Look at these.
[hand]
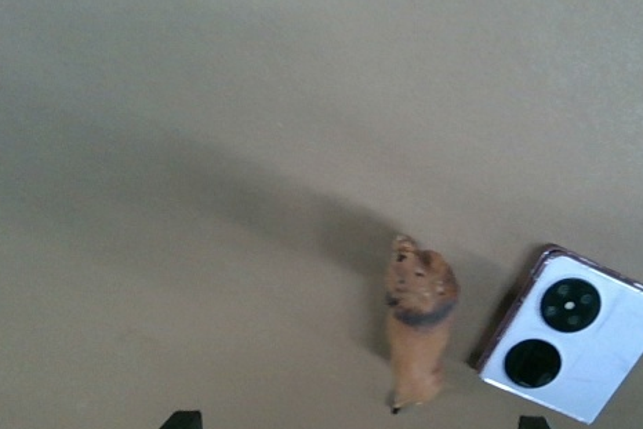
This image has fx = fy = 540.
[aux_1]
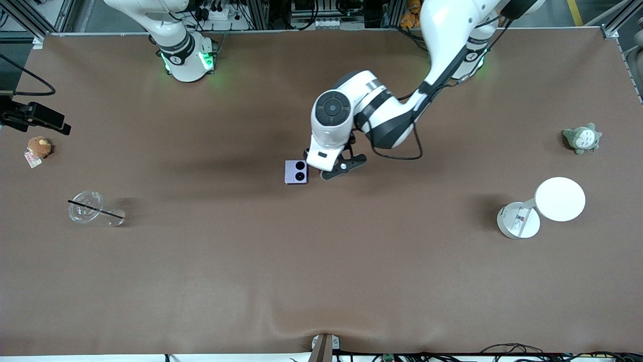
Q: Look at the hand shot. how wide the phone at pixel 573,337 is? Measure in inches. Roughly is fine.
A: 3 inches
